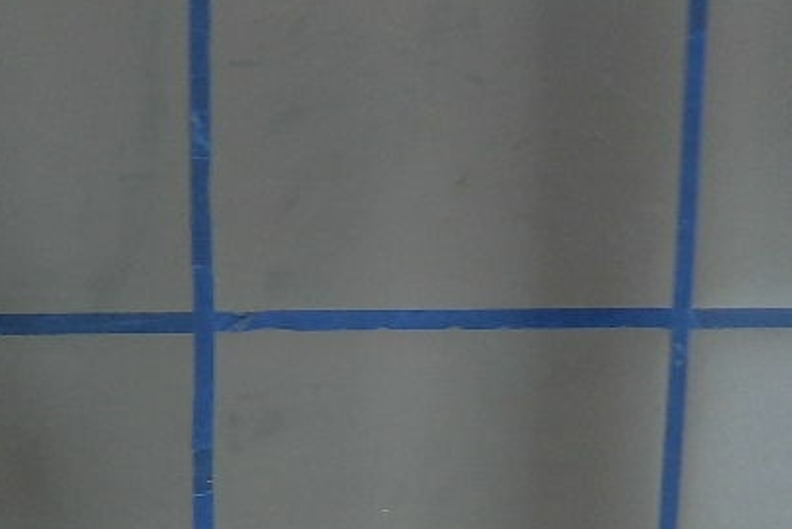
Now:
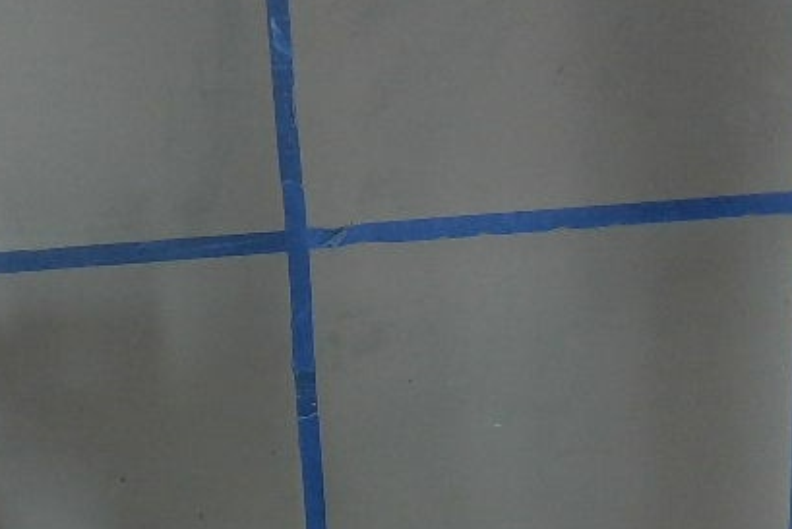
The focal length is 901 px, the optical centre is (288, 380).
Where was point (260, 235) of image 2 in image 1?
[168, 315]
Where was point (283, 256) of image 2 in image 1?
[189, 337]
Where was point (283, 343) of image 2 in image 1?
[184, 421]
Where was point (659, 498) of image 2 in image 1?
out of view
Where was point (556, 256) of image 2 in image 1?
[449, 354]
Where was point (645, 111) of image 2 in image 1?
[536, 226]
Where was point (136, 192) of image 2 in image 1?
[48, 265]
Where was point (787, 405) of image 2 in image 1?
[654, 506]
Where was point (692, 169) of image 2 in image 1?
[576, 282]
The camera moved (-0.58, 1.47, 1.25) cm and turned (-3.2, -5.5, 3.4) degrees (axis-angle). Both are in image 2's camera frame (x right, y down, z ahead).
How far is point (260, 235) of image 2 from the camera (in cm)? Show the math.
Same point in image 1: (168, 315)
Lens distortion: small
Without the rotation = (168, 315) rotated by (3.2, 5.5, -3.4) degrees = (250, 270)
Parallax in y = 270 - 235 = 35 px
Pixels from centre = 270 - 380 = -110 px
Depth = (focal length * move down - pixels from centre * move ahead) / parallax = (901 * 1.47 - (-110) * 1.25) / 35 = (1324.47 - (-137.5)) / 35 = 1461.97 / 35 = 41.8 cm
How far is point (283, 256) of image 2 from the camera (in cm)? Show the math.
Same point in image 1: (189, 337)
Lens distortion: small
Without the rotation = (189, 337) rotated by (3.2, 5.5, -3.4) degrees = (272, 290)
Parallax in y = 290 - 256 = 34 px
Pixels from centre = 290 - 380 = -90 px
Depth = (focal length * move down - pixels from centre * move ahead) / parallax = (901 * 1.47 - (-90) * 1.25) / 34 = (1324.47 - (-112.5)) / 34 = 1436.97 / 34 = 42.3 cm
